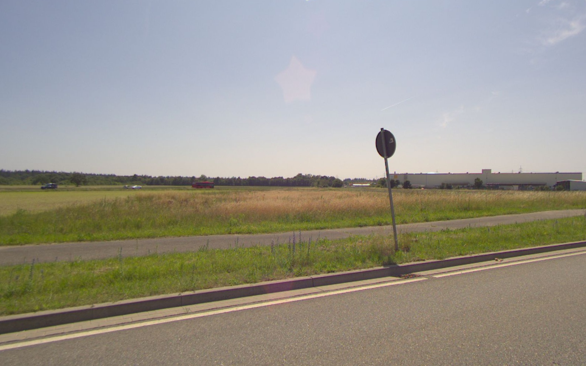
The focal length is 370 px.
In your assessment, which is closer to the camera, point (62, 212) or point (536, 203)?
point (62, 212)

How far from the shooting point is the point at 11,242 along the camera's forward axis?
9200 millimetres

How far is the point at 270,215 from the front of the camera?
15172 millimetres

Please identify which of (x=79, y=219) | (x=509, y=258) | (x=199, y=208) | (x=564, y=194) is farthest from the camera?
(x=564, y=194)

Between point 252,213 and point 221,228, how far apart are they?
3234 mm

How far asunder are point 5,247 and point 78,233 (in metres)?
1.81

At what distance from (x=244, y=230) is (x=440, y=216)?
33.0 feet

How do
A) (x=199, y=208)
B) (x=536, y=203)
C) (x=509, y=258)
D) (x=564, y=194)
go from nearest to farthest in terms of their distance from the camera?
(x=509, y=258)
(x=199, y=208)
(x=536, y=203)
(x=564, y=194)

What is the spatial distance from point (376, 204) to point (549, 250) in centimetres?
1006

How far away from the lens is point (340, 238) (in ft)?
31.0

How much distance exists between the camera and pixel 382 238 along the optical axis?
8.14 metres

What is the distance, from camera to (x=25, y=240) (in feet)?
30.7

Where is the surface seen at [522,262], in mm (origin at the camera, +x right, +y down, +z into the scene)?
(4494, 1498, 7215)

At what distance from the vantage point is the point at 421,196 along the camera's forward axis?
22836 mm

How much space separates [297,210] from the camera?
15543 millimetres

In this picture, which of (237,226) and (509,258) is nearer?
(509,258)

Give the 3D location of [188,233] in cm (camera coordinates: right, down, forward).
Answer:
(-303, 140, 1092)

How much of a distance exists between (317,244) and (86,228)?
7.11m

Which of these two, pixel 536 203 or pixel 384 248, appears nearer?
pixel 384 248

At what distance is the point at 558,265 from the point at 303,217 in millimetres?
9389

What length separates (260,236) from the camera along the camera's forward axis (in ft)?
34.0

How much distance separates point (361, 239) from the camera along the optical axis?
8468 mm

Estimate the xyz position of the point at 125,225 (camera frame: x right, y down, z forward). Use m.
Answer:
(-5.17, 1.26, 11.72)
